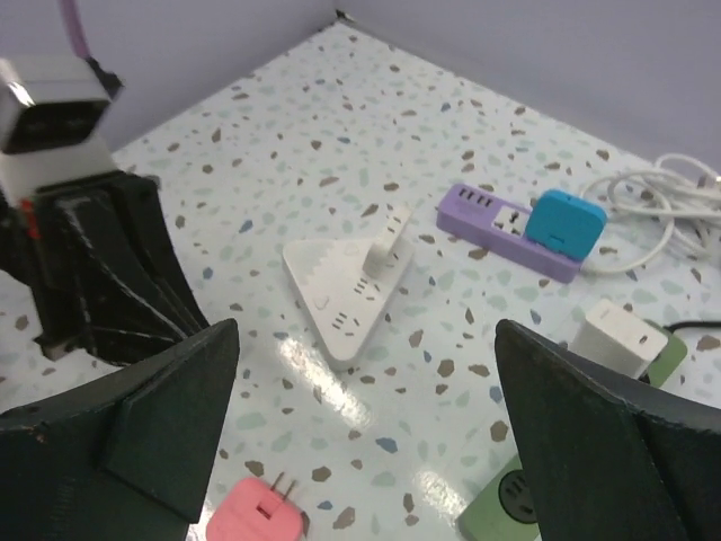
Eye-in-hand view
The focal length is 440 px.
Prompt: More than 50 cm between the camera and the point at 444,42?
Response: yes

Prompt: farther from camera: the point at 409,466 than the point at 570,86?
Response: no

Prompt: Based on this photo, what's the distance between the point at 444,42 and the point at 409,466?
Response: about 61.4 cm

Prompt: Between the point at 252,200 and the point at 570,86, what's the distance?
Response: about 44.0 cm

